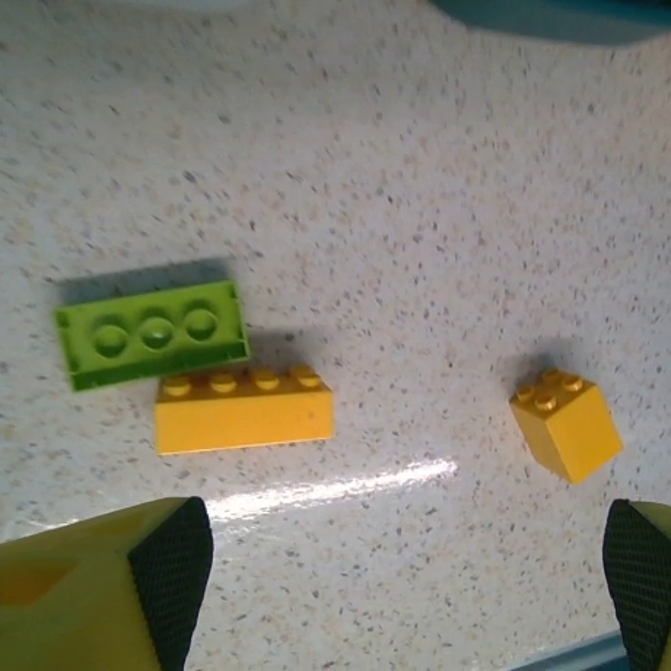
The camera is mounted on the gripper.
- Once the picture is given a quarter turn to the left, is the small yellow-orange brick at pixel (565, 425) positioned higher or lower than the long yellow-orange brick at pixel (242, 410)?
- higher
- After rotating the image a quarter turn to the left, would the long yellow-orange brick at pixel (242, 410) sit above or below the small yellow-orange brick at pixel (565, 425)?
- below
- Seen from the camera, would moving rightward make the gripper's sideways miss of the green flat brick at pixel (152, 331) worse?
- yes
